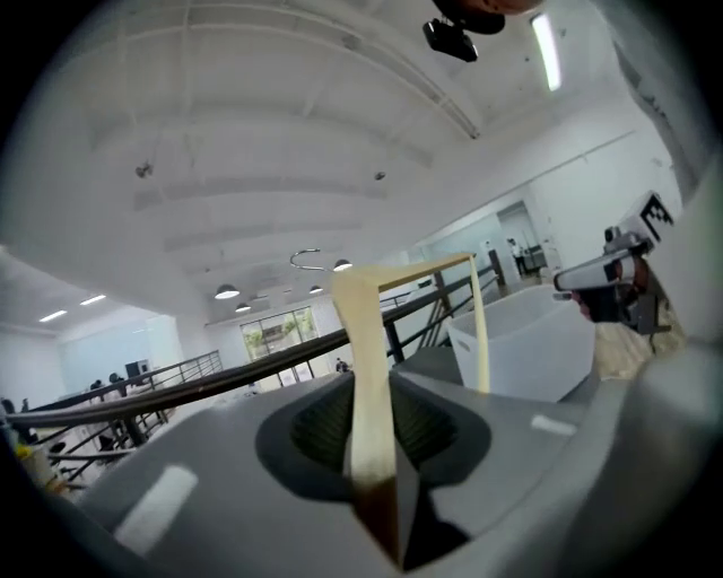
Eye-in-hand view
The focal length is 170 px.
Prompt: What is the distance between point (x=473, y=195) and point (x=354, y=219), measured point to point?
A: 6.96 m B: 0.76 m C: 1.59 m D: 3.33 m
Response: D

Prompt: What depth would a depth sensor at the camera report for point (x=473, y=195)?
A: 1.90 m B: 2.97 m
Response: B

Prompt: How far does point (x=303, y=149) lie from the point of view of this shot?
A: 2.27 m B: 3.60 m
Response: A

Prompt: How far does point (x=354, y=219) lie from the point of view of this shot?
A: 4.99 m B: 2.43 m C: 1.19 m D: 10.21 m
Response: A

Prompt: How much further from the camera does point (x=459, y=165) appear to be than point (x=504, y=186)?
A: 0.47 m B: 0.10 m C: 0.22 m D: 1.01 m
Response: A

Prompt: Is point (x=375, y=190) nearer the camera than point (x=362, y=176) is?
A: No B: Yes
Response: A

Prompt: How far apart are point (x=504, y=186) and point (x=459, y=165) in real space, point to point?
A: 1.62 m B: 1.07 m
Response: B

